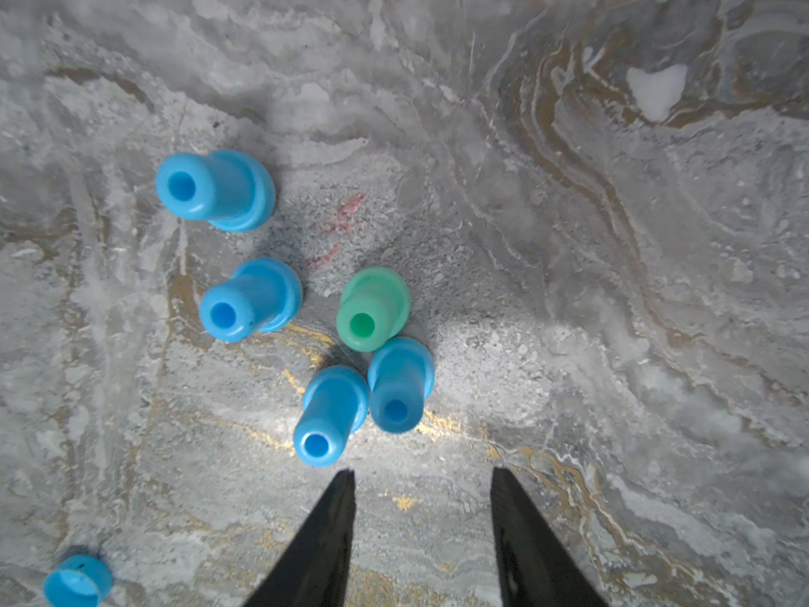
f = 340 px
Operator: What tool-frame translation puts the tip on the blue cap at (78, 584) in meters?
Robot: To get to the blue cap at (78, 584): 0.17 m left, 0.10 m down and 0.02 m forward.
